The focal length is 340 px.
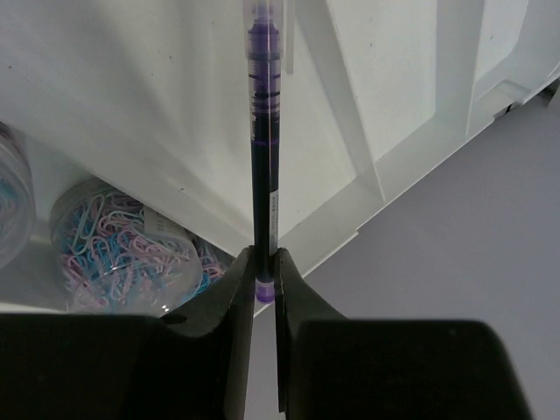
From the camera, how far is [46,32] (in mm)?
111

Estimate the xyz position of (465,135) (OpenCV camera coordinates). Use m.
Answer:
(0.139, -0.060, 0.256)

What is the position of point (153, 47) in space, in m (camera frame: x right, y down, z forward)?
(-0.049, -0.064, 0.131)

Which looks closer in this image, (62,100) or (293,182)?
(62,100)

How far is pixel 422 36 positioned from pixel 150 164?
174 mm

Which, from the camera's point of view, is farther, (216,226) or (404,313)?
(404,313)

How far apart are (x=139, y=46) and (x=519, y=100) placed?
269 millimetres

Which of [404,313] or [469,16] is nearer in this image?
[469,16]

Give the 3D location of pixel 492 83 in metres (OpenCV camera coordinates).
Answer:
(0.169, -0.105, 0.271)

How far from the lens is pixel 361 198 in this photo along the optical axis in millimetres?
274

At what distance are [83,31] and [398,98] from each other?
192mm

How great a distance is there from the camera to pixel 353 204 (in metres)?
0.275

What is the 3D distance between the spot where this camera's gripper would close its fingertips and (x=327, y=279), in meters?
0.221

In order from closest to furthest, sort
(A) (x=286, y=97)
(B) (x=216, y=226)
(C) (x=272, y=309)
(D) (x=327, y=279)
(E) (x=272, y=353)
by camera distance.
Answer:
(E) (x=272, y=353)
(C) (x=272, y=309)
(A) (x=286, y=97)
(B) (x=216, y=226)
(D) (x=327, y=279)

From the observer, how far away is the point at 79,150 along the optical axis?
0.416ft

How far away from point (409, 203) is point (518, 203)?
0.115m

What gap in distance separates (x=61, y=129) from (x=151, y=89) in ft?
0.125

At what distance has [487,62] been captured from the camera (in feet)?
0.863

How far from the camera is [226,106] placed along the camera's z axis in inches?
6.59

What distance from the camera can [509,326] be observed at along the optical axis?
311mm

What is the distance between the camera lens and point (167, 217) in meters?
0.151

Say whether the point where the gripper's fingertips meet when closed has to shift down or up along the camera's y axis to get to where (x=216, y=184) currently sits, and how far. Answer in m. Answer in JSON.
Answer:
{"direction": "up", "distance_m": 0.035}

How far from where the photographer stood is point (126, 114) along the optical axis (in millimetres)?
143

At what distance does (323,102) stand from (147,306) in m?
0.146

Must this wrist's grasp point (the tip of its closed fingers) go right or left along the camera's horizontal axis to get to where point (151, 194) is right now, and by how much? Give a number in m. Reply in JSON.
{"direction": "left", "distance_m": 0.053}

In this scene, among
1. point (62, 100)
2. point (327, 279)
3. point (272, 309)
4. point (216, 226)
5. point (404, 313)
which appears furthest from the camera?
point (327, 279)

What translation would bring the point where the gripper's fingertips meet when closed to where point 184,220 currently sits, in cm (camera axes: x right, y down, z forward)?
(-4.1, -1.4, 1.9)
